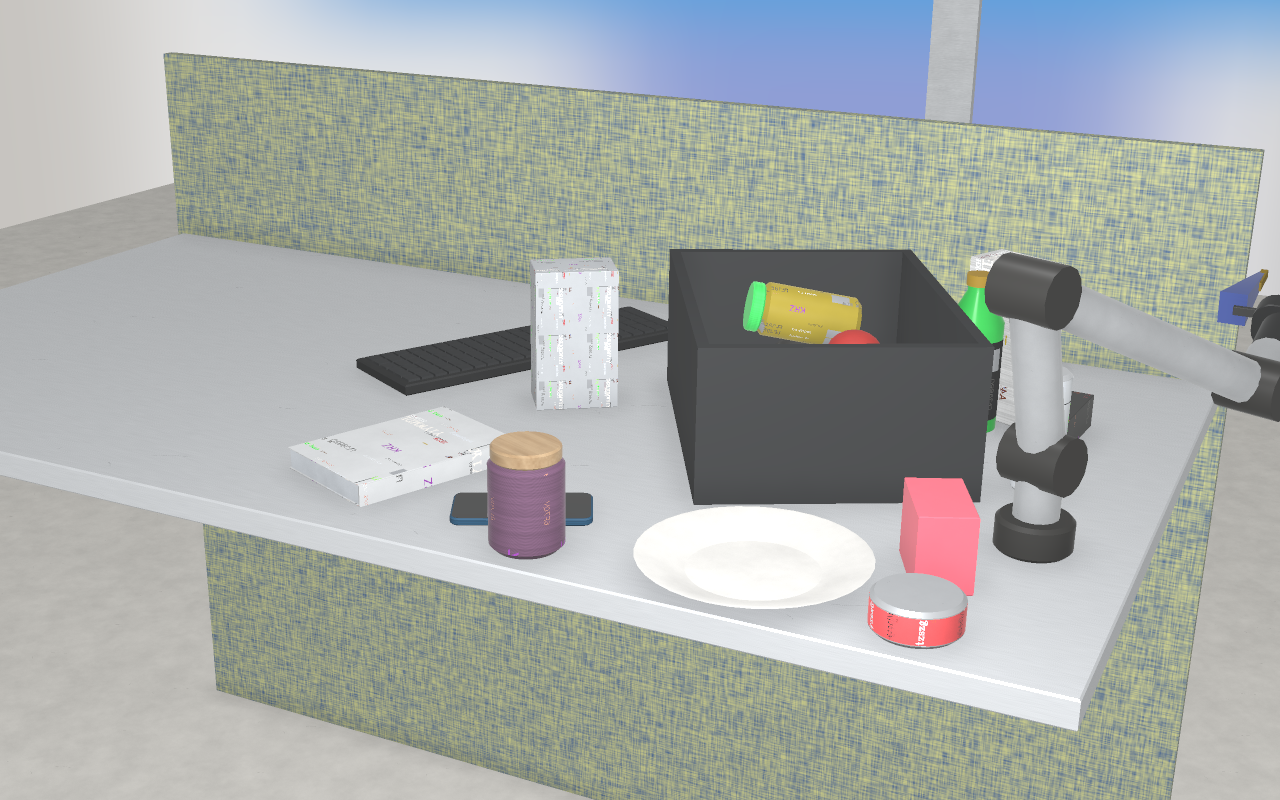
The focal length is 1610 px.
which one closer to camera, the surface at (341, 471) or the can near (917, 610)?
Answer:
the can near (917, 610)
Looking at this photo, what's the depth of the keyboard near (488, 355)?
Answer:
2.07 m
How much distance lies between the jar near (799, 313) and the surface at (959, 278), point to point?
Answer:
0.40 m
